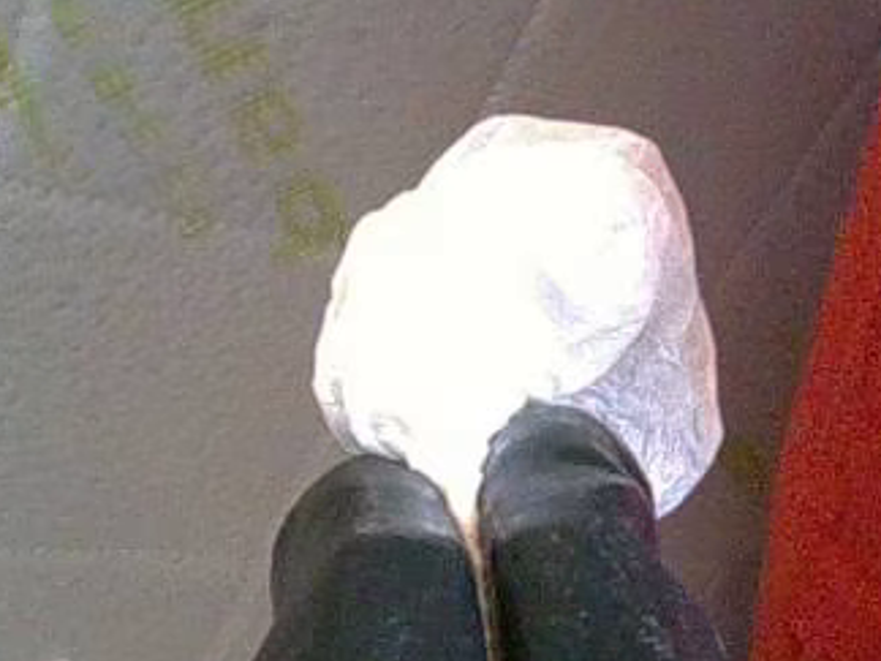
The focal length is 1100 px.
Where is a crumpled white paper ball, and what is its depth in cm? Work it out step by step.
Position in the image: (520, 311)
Endpoints: (317, 342), (704, 303)
Span in the image = √((704 − 317)² + (342 − 303)²) = 389 px
Physical span ≈ 3.8 cm
Depth = focal length × physical span ÷ span in the image = 1100 × 3.8 ÷ 389 = 10.7 cm
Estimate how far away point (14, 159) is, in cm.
21.3
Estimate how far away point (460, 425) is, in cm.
9.3
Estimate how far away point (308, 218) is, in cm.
24.2
